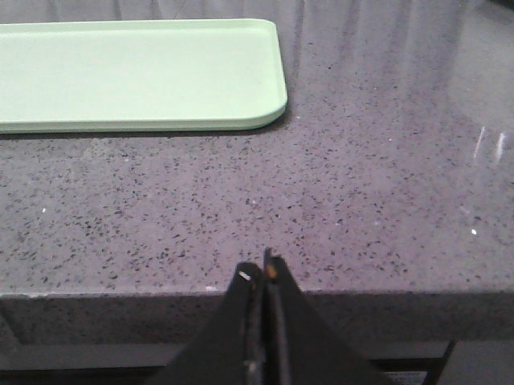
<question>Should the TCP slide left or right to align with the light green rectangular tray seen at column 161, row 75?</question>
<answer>left</answer>
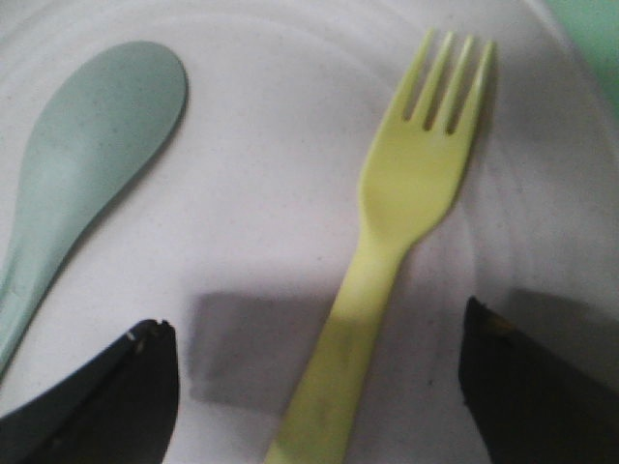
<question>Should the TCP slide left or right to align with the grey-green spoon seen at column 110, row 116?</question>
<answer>left</answer>
